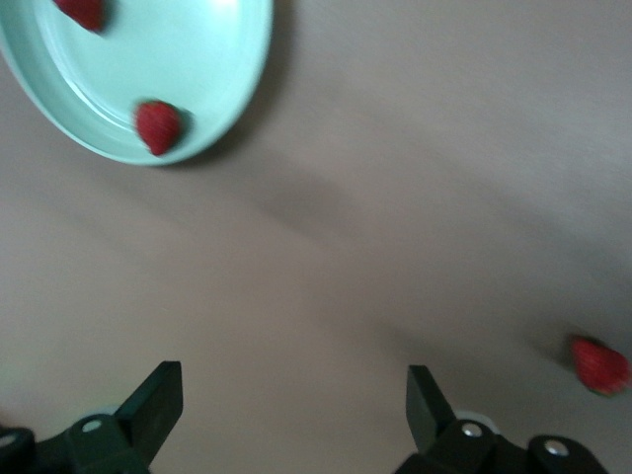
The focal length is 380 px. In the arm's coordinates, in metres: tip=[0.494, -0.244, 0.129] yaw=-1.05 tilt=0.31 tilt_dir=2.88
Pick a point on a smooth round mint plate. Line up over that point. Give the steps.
Smooth round mint plate: pixel (192, 54)
Where the gripper would land: (344, 270)
Error right in the image ≈ -0.101 m
Error up in the image ≈ 0.151 m
Image right, in the arm's axes = (cos(yaw), sin(yaw)) = (cos(-1.05), sin(-1.05)) = (0.498, -0.867)
Image up, in the arm's axes = (-sin(yaw), cos(yaw)) = (0.867, 0.498)
Move = error right × image right + error up × image up = -0.101 × (0.498, -0.867) + 0.151 × (0.867, 0.498) = (0.081, 0.163) m
Target = tip + move = (0.494, -0.244) + (0.081, 0.163) = (0.575, -0.081) m
Length of the move = √(0.081² + 0.163²) = 0.182 m
Lined up before moving (within 0.02 m)? 0.182 ≥ 0.02, so no
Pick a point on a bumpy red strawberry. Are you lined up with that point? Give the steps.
Bumpy red strawberry: pixel (602, 367)
Where the gripper would land: (344, 270)
Error right in the image ≈ 0.174 m
Error up in the image ≈ -0.049 m
Image right, in the arm's axes = (cos(yaw), sin(yaw)) = (cos(-1.05), sin(-1.05)) = (0.498, -0.867)
Image up, in the arm's axes = (-sin(yaw), cos(yaw)) = (0.867, 0.498)
Move = error right × image right + error up × image up = 0.174 × (0.498, -0.867) + (-0.049) × (0.867, 0.498) = (0.044, -0.175) m
Target = tip + move = (0.494, -0.244) + (0.044, -0.175) = (0.538, -0.419) m
Length of the move = √(0.044² + (-0.175)²) = 0.180 m
Lined up (within 0.02 m)? 0.180 ≥ 0.02, so no
